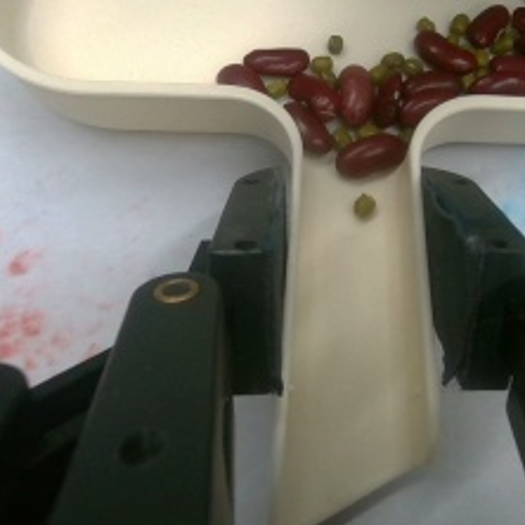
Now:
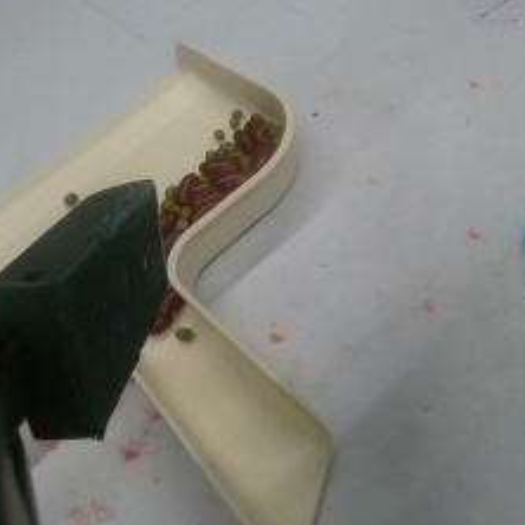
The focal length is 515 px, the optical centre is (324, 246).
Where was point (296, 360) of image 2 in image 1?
hidden
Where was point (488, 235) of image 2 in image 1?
hidden
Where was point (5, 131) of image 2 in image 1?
out of view
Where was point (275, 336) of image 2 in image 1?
hidden
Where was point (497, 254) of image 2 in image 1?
hidden
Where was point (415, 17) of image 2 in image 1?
out of view
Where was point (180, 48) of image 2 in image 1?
out of view
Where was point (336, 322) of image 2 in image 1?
hidden
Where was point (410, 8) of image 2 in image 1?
out of view
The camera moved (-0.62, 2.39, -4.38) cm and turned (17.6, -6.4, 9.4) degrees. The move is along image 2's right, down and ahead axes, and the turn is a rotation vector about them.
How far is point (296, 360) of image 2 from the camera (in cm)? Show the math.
Match in image 1: hidden, so can't triangulate
Depth ≈ 14.9 cm
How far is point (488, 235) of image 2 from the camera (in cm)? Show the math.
Match in image 1: hidden, so can't triangulate
Depth ≈ 16.2 cm
